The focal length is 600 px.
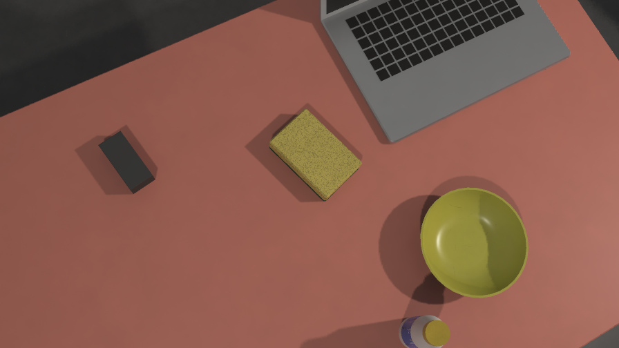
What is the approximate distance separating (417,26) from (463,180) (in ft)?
0.811

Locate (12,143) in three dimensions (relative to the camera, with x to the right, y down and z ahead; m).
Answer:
(-0.411, -0.042, 0.832)

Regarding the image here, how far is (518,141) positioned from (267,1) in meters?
1.137

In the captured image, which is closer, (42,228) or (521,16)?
(42,228)

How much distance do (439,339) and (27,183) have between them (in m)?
0.579

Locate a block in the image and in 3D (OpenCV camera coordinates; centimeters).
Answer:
(126, 162), at (-24.7, -1.5, 81.5)

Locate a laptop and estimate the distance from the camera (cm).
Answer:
(437, 54), 91.4 cm

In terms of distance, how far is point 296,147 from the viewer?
2.758 feet

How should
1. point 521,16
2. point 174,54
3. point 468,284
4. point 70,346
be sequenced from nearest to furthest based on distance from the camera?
1. point 70,346
2. point 468,284
3. point 174,54
4. point 521,16

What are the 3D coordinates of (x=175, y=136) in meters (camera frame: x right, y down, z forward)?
(-0.190, -0.054, 0.857)

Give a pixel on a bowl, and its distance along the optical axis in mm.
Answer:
[474,242], 853 mm

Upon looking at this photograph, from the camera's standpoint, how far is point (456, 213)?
0.858 metres

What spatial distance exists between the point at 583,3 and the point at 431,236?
1.453 m

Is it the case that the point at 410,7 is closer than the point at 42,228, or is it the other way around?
the point at 42,228

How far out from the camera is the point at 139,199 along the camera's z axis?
0.829 metres

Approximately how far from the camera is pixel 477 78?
2.987 ft

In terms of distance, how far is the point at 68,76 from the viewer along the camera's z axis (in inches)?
67.59

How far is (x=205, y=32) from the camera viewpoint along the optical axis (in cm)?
90.2

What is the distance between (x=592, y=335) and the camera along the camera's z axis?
83.8 cm

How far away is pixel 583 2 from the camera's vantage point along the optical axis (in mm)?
1939

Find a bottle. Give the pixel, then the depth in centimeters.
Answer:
(423, 332), 71.8 centimeters
